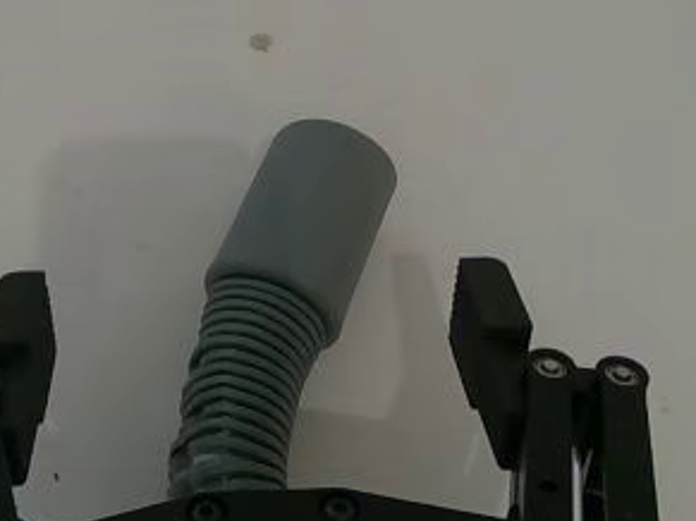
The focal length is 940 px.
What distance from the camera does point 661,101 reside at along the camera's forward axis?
24.8cm

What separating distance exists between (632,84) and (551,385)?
122 mm

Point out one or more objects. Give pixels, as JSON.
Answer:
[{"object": "corrugated hose", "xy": [261, 357]}]

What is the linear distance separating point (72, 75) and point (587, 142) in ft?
0.42

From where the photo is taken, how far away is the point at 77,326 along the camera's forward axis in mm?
201

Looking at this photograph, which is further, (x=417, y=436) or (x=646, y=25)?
(x=646, y=25)

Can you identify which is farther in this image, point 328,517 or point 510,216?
point 510,216

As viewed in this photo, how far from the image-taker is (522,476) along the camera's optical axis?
5.74 inches

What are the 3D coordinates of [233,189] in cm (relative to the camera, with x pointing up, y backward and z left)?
(1.7, -22.1, 2.7)

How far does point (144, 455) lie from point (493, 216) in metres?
0.10

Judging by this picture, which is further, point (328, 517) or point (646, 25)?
point (646, 25)

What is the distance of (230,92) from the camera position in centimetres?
23.3

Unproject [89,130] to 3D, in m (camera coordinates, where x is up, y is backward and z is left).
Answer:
(0.032, -0.222, 0.063)

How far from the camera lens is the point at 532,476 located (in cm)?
14.3

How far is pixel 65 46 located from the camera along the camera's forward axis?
23.4 cm

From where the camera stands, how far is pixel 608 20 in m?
0.26

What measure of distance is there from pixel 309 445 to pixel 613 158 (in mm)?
103

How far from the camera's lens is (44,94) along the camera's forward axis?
0.23 metres
